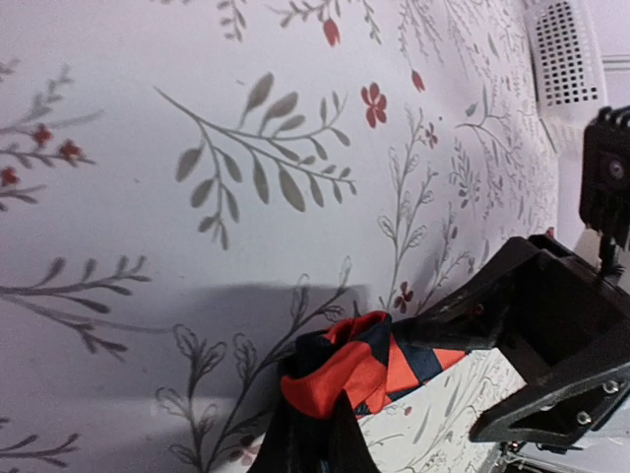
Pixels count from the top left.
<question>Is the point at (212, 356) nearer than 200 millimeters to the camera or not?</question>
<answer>Yes.</answer>
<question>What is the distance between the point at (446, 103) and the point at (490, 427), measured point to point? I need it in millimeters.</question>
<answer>About 150 millimeters apart.</answer>
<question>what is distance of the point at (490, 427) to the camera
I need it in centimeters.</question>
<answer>9.0 centimeters.</answer>
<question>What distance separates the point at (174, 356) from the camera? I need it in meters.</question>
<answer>It's about 0.071 meters away.</answer>
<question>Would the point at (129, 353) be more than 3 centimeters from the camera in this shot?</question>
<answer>Yes.</answer>
